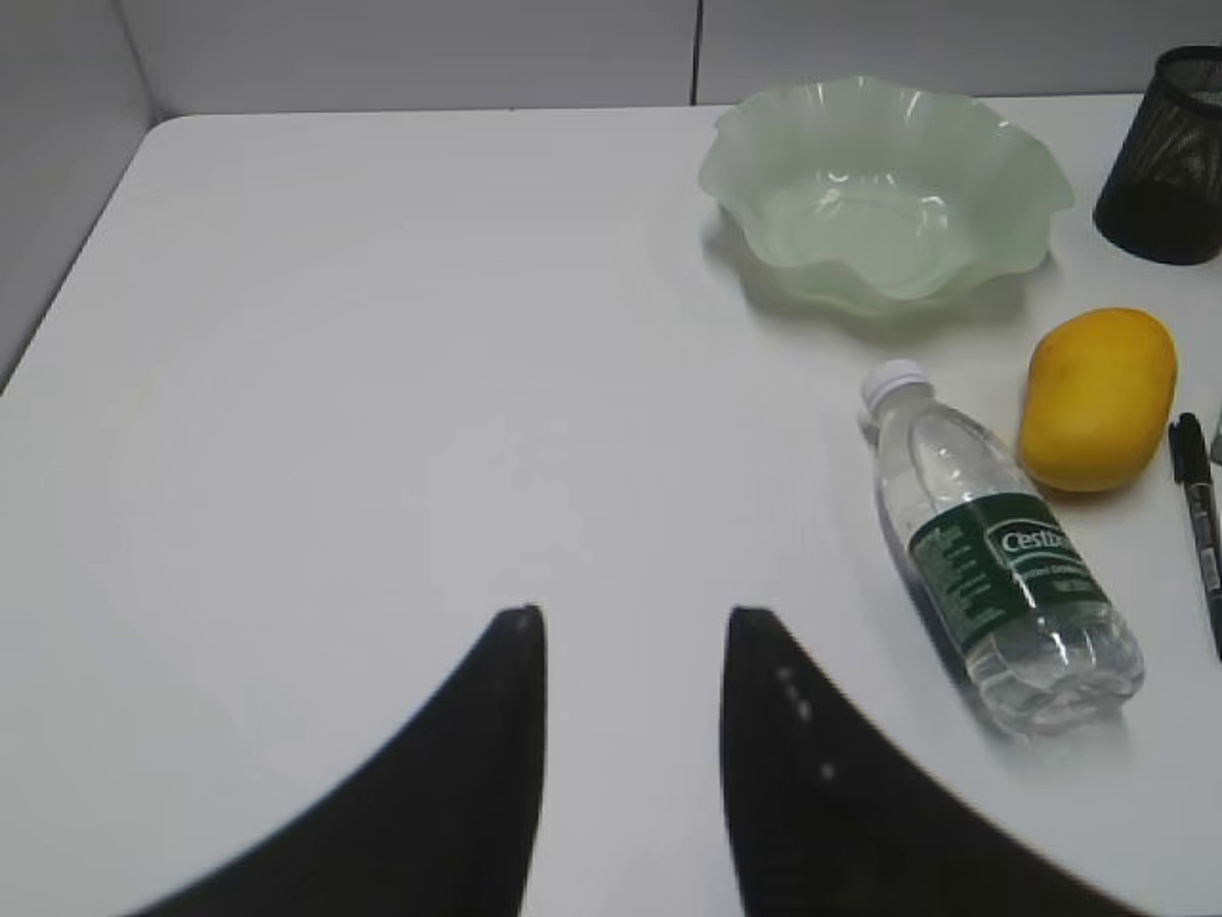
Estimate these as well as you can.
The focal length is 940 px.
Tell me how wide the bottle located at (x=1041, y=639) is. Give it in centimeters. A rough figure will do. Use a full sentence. For the bottle located at (x=1041, y=639), the width is 6 cm.
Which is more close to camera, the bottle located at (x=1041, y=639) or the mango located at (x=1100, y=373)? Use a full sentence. Of the bottle located at (x=1041, y=639) and the mango located at (x=1100, y=373), the shallower in depth is the bottle.
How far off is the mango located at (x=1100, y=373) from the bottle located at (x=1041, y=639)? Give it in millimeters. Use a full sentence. The real-world distance between the bottle located at (x=1041, y=639) and the mango located at (x=1100, y=373) is approximately 153 mm.
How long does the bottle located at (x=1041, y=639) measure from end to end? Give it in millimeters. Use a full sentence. From one end to the other, the bottle located at (x=1041, y=639) is roughly 178 mm.
